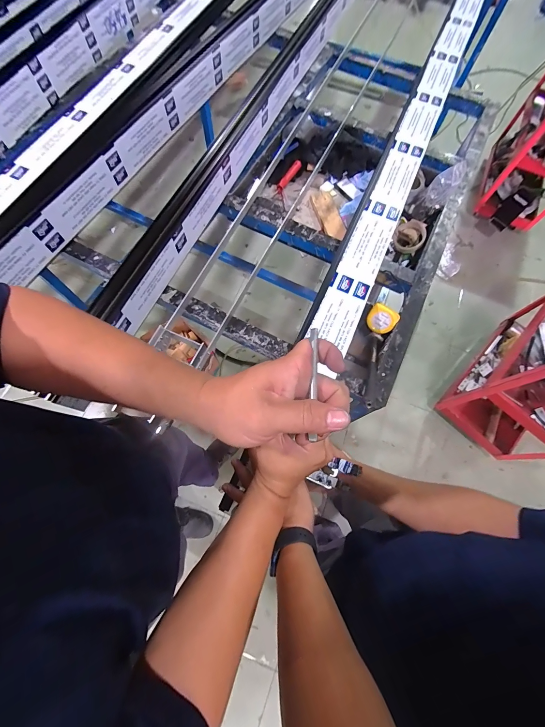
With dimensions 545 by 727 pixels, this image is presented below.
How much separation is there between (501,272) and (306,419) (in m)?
2.249

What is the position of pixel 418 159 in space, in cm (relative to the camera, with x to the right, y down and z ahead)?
(41.8, -58.2, 81.9)

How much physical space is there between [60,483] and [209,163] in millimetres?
745

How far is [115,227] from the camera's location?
176.8 cm

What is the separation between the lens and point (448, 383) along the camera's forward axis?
1515 millimetres

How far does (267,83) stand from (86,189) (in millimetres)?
596

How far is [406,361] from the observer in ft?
5.250

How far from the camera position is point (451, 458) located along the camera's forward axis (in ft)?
4.861

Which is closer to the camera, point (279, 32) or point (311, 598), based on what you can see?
point (311, 598)

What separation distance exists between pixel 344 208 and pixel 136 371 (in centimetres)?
89.8

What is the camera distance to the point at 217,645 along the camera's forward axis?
11.23 inches

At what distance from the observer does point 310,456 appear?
0.331 meters

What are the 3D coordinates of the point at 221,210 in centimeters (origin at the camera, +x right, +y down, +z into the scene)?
(-14.7, -44.5, 83.1)

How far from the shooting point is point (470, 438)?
1383mm

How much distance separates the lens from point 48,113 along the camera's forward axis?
882mm

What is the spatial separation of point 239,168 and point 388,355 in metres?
0.672

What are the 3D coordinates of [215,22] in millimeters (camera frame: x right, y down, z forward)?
(-216, -1298, 1088)

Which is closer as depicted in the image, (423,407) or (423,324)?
(423,407)

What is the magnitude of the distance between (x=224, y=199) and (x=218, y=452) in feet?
3.188

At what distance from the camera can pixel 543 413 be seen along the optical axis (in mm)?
1118

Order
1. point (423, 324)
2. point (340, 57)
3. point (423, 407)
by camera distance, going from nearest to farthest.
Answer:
point (340, 57) < point (423, 407) < point (423, 324)

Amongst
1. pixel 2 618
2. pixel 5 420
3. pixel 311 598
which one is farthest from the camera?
pixel 311 598
